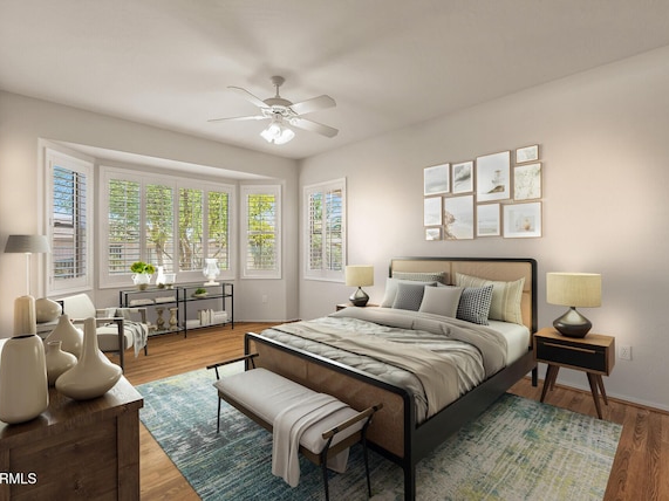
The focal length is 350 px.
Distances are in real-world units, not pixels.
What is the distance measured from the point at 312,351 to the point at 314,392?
38 cm

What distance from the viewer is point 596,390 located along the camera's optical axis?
2799 mm

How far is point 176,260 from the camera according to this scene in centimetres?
540

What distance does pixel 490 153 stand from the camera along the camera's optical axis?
12.6 ft

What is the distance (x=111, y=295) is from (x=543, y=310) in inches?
211

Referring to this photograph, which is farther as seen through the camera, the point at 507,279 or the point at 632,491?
the point at 507,279

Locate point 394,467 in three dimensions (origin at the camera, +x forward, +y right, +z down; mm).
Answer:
(2139, 367, 1341)

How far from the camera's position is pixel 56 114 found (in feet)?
12.5

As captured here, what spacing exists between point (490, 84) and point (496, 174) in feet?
2.99

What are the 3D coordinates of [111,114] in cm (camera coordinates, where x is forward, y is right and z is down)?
(411, -269, -165)

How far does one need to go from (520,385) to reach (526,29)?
3134 millimetres

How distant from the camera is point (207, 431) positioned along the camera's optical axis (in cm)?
253

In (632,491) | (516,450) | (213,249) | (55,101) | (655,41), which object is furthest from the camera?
(213,249)

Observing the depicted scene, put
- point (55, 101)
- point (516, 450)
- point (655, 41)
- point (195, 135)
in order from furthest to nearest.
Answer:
point (195, 135), point (55, 101), point (655, 41), point (516, 450)

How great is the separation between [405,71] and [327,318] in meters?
2.49

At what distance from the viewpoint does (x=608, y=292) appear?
124 inches

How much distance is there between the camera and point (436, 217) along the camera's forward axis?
169 inches

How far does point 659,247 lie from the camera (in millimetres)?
2892

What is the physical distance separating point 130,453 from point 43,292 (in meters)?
3.50

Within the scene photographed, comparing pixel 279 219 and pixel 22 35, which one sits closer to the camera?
pixel 22 35

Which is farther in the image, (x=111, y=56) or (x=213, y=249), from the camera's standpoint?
(x=213, y=249)

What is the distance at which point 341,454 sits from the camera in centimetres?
191

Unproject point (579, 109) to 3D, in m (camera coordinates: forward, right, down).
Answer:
(3.26, 2.28, -1.31)
